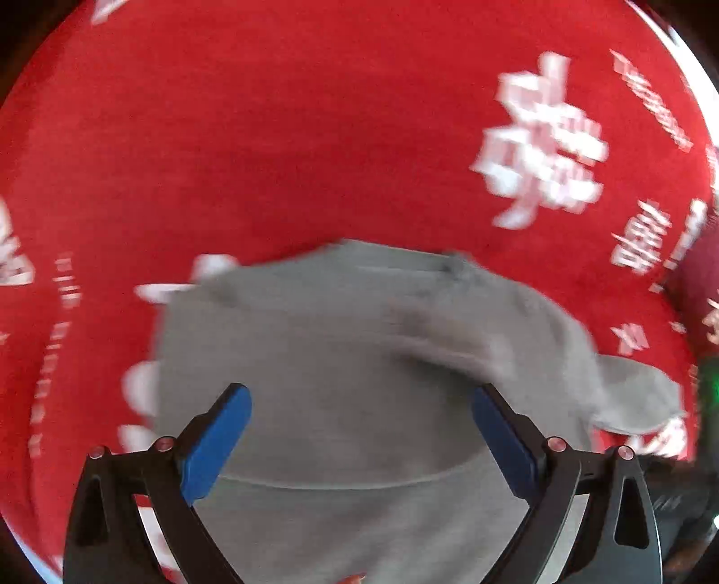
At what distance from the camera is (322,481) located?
16.6 centimetres

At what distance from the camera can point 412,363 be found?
0.738 feet

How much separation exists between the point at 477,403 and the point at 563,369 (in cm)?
23.2

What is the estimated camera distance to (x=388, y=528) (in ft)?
0.491

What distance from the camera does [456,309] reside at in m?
0.273

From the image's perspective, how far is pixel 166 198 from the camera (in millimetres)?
206

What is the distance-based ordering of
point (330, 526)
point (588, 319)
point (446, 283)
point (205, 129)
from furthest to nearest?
point (588, 319), point (446, 283), point (205, 129), point (330, 526)

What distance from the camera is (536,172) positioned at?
0.227 meters

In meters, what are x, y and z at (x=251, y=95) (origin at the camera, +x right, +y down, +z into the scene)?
(-0.088, -0.167, 0.161)

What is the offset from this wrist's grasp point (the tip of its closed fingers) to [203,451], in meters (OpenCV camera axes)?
(-0.050, 0.011, -0.062)

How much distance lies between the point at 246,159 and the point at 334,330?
0.553 ft

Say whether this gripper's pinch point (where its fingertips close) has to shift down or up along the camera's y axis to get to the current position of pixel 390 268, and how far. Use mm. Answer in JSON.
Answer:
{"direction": "up", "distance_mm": 73}

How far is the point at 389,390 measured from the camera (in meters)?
0.210

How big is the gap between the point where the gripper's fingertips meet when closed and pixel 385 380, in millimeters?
89

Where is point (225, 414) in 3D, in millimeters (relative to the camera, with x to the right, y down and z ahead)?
(-50, 40, 87)

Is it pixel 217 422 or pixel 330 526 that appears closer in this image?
pixel 217 422

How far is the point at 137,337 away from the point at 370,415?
0.776 ft

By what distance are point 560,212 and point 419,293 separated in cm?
21.6

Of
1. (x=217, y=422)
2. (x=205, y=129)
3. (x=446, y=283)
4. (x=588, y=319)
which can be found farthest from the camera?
(x=588, y=319)

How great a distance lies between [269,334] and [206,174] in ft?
0.513

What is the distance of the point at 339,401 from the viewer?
0.198 meters

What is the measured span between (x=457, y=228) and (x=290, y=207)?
17.5cm

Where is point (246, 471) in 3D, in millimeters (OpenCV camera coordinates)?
(-82, 118, 160)

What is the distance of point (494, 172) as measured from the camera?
0.228 metres

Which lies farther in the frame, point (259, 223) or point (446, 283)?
point (446, 283)

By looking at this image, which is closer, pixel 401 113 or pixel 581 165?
pixel 401 113

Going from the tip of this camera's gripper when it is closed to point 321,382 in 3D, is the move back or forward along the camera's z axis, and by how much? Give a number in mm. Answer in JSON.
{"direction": "forward", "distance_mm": 74}
